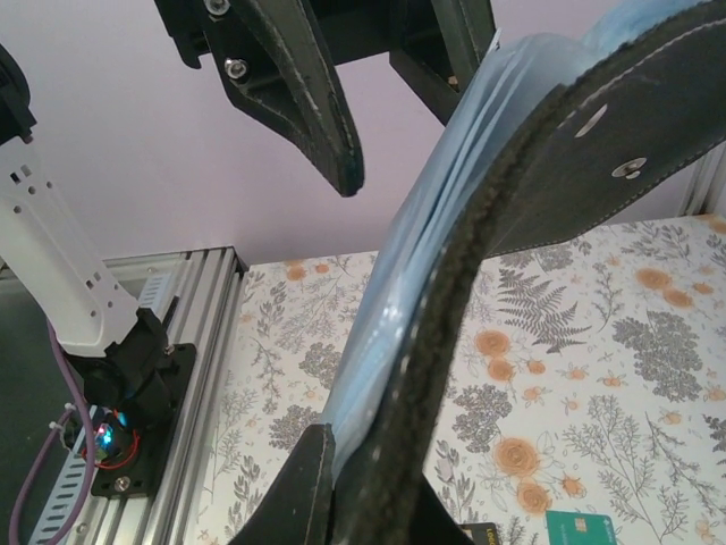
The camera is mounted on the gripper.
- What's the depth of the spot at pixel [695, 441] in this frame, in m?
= 0.471
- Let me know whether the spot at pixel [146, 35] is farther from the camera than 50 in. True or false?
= false
